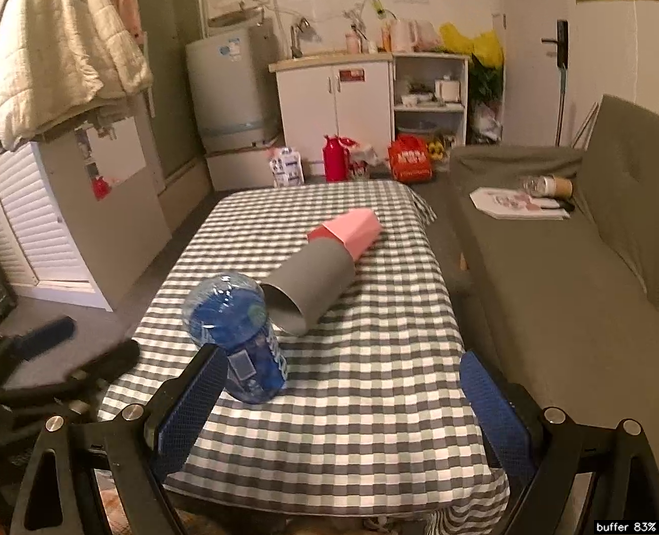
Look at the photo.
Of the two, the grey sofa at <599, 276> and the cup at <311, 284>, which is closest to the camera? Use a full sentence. Of the cup at <311, 284> and the grey sofa at <599, 276>, the one nearer the lens is the cup.
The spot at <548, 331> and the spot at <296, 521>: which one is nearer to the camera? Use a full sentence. Measured from the camera, the closer of the spot at <548, 331> and the spot at <296, 521> is the spot at <296, 521>.
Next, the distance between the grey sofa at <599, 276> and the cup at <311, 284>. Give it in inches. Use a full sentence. Measured in 3D, the distance from the grey sofa at <599, 276> to the cup at <311, 284> is 30.7 in.
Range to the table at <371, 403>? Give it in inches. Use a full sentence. The distance between the camera and the table at <371, 403> comes out to 10.2 in.
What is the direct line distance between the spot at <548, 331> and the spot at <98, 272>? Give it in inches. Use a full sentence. The actual distance between the spot at <548, 331> and the spot at <98, 272> is close to 60.6 in.
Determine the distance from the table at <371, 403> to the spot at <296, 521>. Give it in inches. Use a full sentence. A straight line from the table at <371, 403> to the spot at <296, 521> would be 5.0 in long.
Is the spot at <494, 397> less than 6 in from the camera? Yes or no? yes
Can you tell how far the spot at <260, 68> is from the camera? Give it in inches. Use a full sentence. From where the picture was taken, the spot at <260, 68> is about 64.3 in away.
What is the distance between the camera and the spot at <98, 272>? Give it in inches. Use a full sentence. The distance between the camera and the spot at <98, 272> comes out to 42.3 in.
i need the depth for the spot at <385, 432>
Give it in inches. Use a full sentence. From the viewpoint of this photo, the spot at <385, 432> is 9.3 in away.
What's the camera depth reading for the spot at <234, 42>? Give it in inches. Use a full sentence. The distance from the camera to the spot at <234, 42> is 56.4 in.
